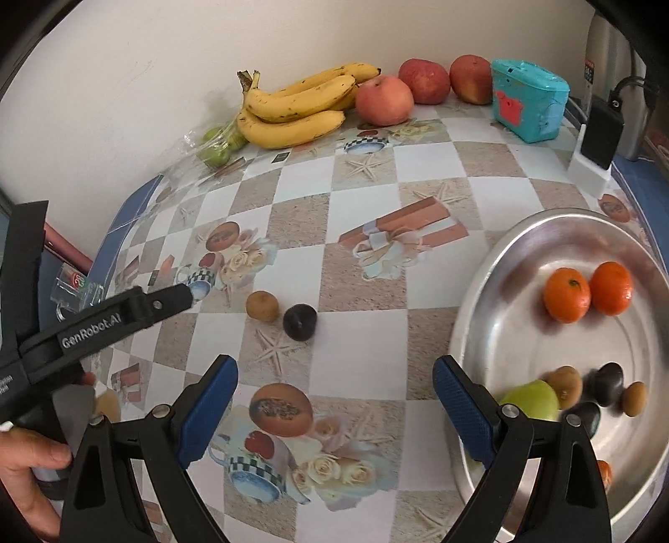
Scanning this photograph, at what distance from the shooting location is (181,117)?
393 mm

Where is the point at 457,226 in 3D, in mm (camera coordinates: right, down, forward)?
(100, -49, 186)

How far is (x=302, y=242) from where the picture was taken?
23.2 centimetres

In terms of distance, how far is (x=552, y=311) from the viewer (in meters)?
0.123

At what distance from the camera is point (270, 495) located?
0.140 m

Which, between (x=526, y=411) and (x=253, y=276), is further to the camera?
(x=253, y=276)

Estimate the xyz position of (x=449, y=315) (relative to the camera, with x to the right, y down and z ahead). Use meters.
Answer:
(0.079, 0.019, 0.161)

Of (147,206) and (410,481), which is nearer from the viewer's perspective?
(410,481)

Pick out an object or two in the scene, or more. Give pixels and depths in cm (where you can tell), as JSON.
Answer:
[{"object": "checkered tablecloth", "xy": [368, 330], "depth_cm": 17.7}, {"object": "turquoise box", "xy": [529, 100]}, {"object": "brown kiwi", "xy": [262, 306], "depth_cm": 19.1}, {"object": "green apple", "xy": [531, 400], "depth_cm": 9.6}, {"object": "dark plum", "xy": [299, 322], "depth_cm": 17.4}, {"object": "metal tray", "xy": [494, 288], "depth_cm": 13.7}]

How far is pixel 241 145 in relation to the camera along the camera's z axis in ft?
1.217

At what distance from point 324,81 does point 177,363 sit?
1.309 ft

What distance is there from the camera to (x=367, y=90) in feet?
0.786

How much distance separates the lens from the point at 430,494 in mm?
113

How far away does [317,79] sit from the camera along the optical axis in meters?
0.274

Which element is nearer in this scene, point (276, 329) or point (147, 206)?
point (276, 329)

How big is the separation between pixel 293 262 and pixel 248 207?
4.46 inches

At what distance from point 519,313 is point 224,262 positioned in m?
0.275

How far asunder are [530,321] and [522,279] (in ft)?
0.099
